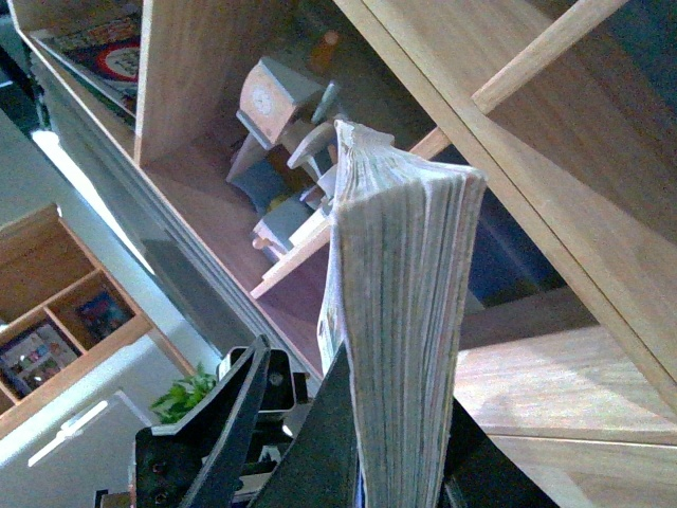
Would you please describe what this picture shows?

A black gripper holds a thick, worn stack of pages in front of tilted-looking wooden shelves, with small toy-like wooden items on one shelf and a green plant in the background.

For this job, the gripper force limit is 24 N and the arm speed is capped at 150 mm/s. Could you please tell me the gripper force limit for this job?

24 N

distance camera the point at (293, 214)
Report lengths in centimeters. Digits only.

80.9

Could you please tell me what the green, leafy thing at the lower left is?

It is a small plant.

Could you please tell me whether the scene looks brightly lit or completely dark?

Brightly lit

